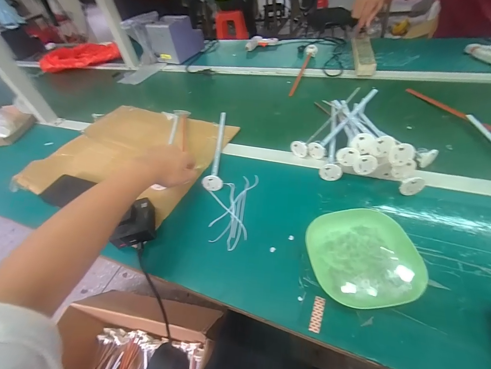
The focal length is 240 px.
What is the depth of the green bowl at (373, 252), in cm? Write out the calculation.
Edge pixels: (308, 258), (422, 258)
Actual span ~ 16.6 cm
Apparent span = 422 - 308 = 114 px
Distance = focal length * actual span / apparent span = 240 * 16.6 / 114 = 34.9 cm
